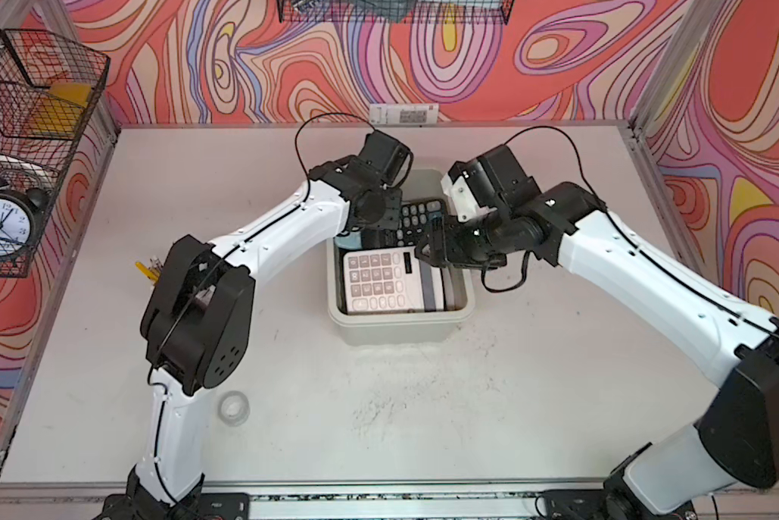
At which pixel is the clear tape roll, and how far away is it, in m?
(232, 406), 0.849 m
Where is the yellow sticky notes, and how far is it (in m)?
(60, 112), 0.799 m
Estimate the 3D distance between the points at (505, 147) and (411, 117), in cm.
59.2
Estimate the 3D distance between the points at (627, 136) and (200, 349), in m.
1.09
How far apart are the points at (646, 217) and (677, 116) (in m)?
0.23
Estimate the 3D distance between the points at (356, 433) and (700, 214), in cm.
77.2
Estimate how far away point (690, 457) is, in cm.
53.9
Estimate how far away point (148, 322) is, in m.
0.55
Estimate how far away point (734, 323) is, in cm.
45.8
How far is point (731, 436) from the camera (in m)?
0.45
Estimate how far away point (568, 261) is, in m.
0.56
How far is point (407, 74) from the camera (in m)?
1.17
